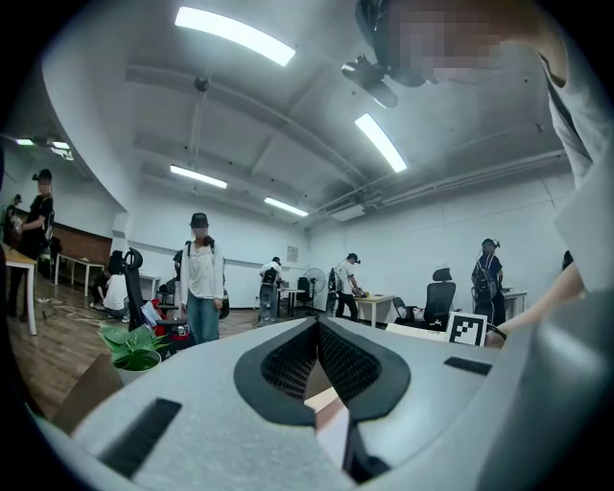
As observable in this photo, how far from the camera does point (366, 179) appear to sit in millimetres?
3072

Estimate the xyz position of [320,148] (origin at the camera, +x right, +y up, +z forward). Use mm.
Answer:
(174, 1875, 2466)

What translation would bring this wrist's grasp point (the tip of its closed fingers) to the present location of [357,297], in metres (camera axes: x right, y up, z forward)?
(0.829, -0.906, 2.405)

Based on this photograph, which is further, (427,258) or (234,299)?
(234,299)

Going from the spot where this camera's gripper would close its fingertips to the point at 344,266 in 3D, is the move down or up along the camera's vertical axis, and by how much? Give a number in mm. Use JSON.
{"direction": "down", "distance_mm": 307}

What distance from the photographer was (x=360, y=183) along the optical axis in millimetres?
3257

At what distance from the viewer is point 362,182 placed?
326.8 centimetres

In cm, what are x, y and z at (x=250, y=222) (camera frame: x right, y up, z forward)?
(-183.4, 71.7, 414.0)

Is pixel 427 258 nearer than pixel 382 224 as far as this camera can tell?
Yes

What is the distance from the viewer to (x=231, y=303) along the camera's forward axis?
3523 millimetres

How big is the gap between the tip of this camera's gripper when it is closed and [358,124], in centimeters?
203.6

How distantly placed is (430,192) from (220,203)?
5067 mm

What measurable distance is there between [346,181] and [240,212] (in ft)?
10.111

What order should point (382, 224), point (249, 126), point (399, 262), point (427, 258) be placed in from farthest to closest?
point (382, 224)
point (399, 262)
point (427, 258)
point (249, 126)

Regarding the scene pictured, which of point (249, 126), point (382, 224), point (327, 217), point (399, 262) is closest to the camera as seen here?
point (249, 126)

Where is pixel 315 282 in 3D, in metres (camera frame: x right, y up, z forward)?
(0.103, -1.134, 4.380)

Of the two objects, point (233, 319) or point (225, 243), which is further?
point (225, 243)

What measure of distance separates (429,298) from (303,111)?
3.501 meters

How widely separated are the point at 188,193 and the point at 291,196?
9.394 feet

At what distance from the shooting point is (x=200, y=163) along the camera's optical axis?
2.400 m

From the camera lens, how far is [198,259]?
3.791 feet

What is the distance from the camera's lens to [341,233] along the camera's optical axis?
428.5 centimetres

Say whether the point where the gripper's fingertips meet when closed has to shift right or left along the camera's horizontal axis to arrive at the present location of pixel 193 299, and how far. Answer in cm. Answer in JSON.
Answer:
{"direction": "left", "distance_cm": 115.0}

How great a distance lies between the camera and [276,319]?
3.159m

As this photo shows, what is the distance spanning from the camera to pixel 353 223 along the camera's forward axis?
4.014 metres

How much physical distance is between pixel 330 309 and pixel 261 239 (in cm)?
293.6

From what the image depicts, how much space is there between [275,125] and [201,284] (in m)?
2.506
